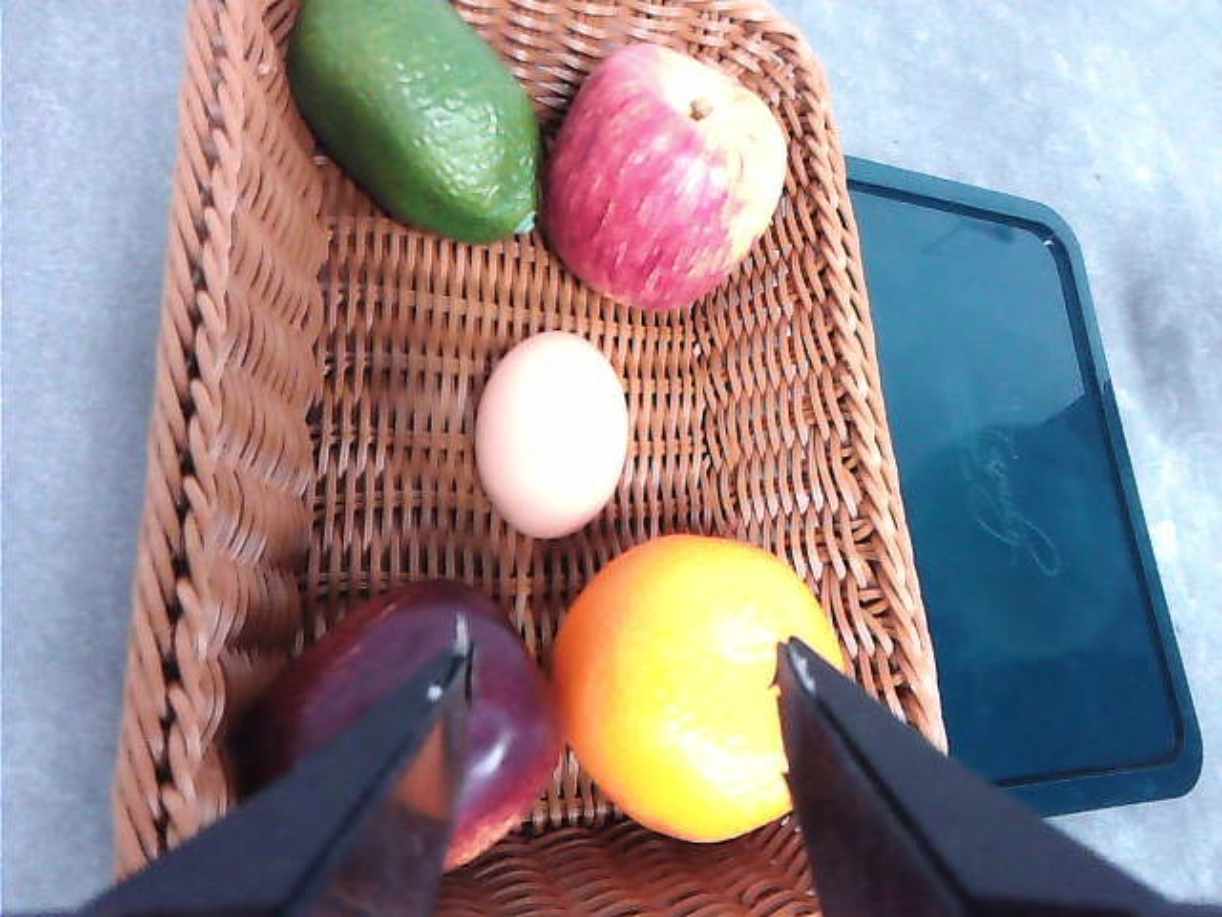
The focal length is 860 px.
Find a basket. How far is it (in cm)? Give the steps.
Position in the image: (329, 348)
Opposite edges: (149, 438), (869, 321)
Apparent size = sqrt((869 - 149)**2 + (438 - 321)**2) = 729 px
True size ~ 20.5 cm
Depth = focal length * true size / apparent size = 860 * 20.5 / 729 = 24.2 cm
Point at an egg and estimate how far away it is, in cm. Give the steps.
Position in the image: (554, 409)
Opposite edges: (551, 333), (551, 537)
Apparent size = 537 - 333 = 204 px
True size ~ 5.9 cm
Depth = focal length * true size / apparent size = 860 * 5.9 / 204 = 24.9 cm
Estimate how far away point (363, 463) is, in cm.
25.0
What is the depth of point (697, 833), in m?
0.216
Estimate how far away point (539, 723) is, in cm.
19.4
